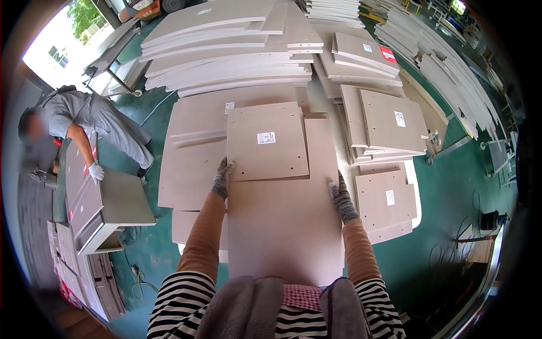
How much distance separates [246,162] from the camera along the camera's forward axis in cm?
57.8

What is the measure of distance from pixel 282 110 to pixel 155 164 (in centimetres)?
168.7

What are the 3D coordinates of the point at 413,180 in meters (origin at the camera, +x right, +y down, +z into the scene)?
(0.687, 0.072, 0.584)

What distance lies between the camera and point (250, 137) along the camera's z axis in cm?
59.9

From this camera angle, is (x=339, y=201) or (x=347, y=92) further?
(x=347, y=92)

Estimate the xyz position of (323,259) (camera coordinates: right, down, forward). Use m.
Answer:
(0.181, 0.294, 0.462)

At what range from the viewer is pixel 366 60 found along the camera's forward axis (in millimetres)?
584

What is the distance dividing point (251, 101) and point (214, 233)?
0.582m

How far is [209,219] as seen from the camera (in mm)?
414

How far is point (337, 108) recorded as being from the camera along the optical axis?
2.256 ft

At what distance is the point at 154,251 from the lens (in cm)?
139.0

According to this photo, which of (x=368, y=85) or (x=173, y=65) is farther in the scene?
(x=368, y=85)

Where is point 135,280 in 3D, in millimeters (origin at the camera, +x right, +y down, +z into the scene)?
(-1633, 1460, 1337)

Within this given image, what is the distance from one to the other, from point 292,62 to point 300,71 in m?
0.070

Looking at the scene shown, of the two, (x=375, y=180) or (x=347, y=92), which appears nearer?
(x=347, y=92)

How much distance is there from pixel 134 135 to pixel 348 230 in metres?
1.755

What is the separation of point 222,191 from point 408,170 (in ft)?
2.623

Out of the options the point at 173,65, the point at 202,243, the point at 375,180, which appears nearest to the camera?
the point at 202,243

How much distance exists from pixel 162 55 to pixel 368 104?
0.814 m

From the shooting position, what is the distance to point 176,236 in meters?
0.631

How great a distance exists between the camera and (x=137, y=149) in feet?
4.227

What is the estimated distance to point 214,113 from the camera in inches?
29.04

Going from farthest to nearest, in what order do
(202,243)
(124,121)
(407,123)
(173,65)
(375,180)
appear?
(124,121)
(375,180)
(173,65)
(407,123)
(202,243)
